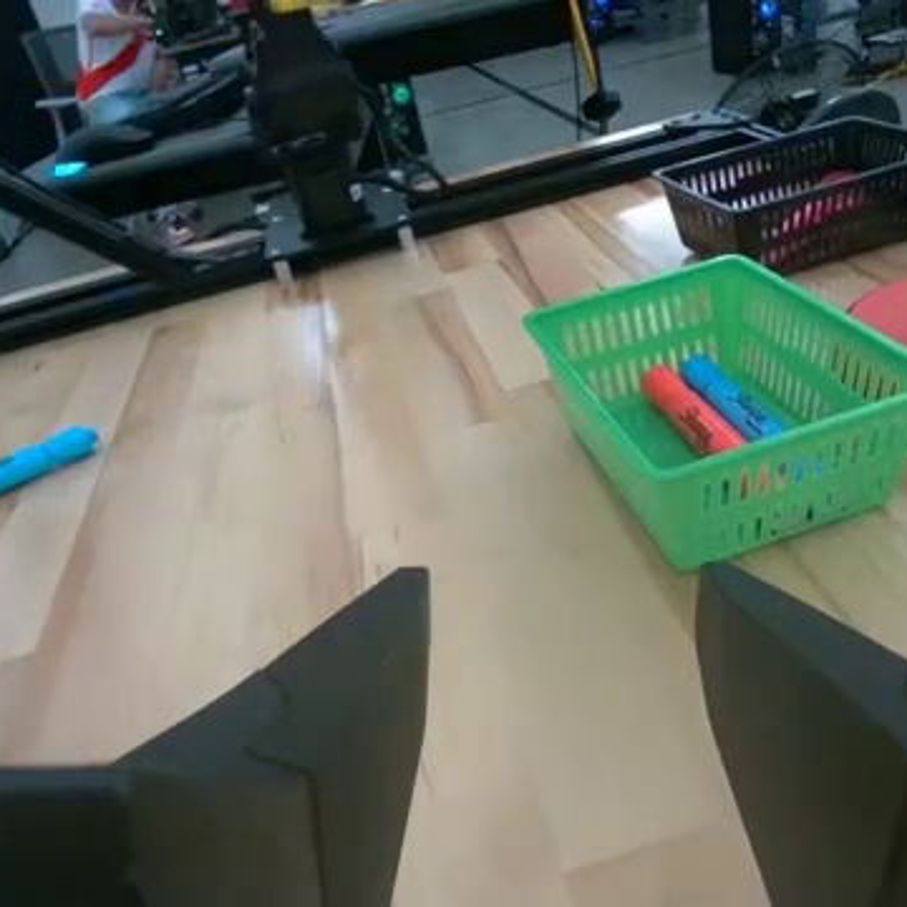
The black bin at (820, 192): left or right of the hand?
right
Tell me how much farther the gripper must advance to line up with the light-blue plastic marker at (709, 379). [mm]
272 mm
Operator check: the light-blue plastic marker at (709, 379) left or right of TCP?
right
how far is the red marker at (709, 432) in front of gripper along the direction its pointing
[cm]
22.9 cm
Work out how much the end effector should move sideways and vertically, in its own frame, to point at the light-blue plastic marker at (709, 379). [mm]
90 mm right, 42 mm down
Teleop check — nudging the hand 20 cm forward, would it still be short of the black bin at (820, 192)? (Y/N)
Y
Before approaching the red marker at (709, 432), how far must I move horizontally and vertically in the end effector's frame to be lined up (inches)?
3.2 in right, 2.1 in down
